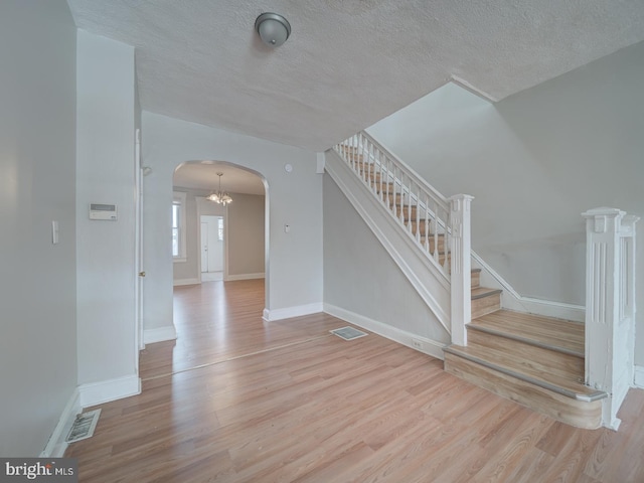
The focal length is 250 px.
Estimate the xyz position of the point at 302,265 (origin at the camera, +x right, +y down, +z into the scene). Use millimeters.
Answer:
(-311, 375, 4035)

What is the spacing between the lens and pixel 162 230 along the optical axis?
2.92 metres

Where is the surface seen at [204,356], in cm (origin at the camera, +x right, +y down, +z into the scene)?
(-120, 118, 261)

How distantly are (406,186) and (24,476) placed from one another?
3.96 m

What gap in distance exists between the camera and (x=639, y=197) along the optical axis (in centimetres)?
201

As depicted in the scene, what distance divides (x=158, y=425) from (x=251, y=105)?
2830 mm

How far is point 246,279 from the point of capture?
798 cm

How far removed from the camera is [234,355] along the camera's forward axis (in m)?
2.63

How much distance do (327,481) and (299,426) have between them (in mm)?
420

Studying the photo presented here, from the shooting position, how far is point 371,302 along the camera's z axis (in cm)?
334

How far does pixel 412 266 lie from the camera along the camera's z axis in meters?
2.82

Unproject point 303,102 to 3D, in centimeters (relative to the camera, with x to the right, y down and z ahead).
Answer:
(-19, -144, 263)

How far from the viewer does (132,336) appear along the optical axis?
1.94 m

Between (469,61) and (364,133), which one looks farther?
(364,133)

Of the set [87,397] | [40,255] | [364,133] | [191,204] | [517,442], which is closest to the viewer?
[40,255]

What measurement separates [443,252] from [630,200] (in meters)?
1.52

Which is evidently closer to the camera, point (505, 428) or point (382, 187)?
point (505, 428)

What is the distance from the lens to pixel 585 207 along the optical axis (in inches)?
90.5

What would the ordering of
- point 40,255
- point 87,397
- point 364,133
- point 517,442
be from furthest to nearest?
1. point 364,133
2. point 87,397
3. point 517,442
4. point 40,255

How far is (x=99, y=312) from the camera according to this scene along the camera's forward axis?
184 centimetres

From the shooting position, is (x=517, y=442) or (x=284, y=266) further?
(x=284, y=266)

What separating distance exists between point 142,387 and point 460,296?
2808 mm

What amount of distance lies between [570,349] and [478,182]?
1953mm
